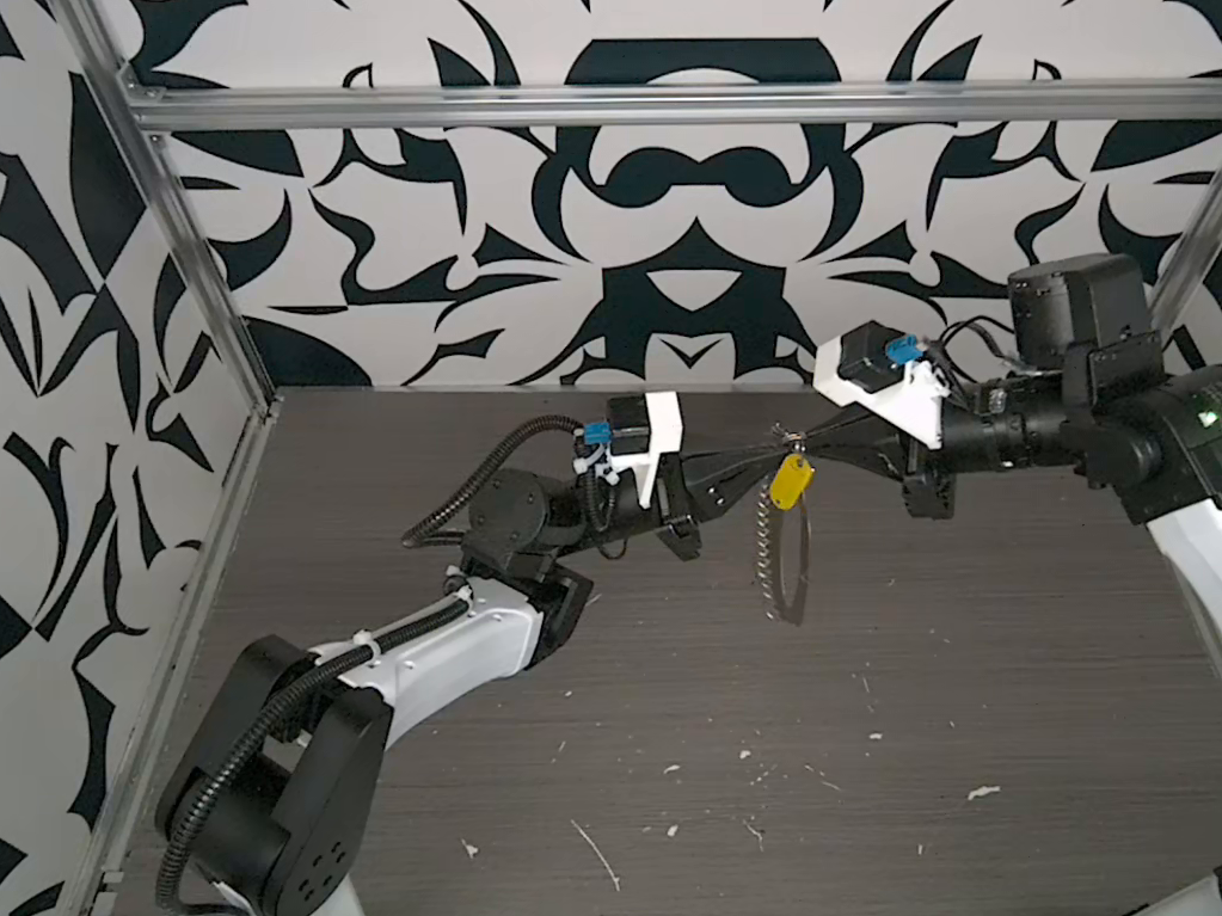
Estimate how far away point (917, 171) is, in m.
1.03
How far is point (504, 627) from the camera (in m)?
0.62
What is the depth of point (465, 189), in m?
1.04
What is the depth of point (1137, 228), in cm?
109.8
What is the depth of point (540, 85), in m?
0.95
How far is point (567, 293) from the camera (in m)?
1.15
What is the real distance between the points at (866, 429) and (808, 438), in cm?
5.5
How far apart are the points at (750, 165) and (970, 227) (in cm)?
28.6
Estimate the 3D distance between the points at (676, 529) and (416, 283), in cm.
65.8
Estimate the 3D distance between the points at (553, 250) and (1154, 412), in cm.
80.2
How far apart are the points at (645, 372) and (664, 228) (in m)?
0.23
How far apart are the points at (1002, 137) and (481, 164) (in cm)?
57.9
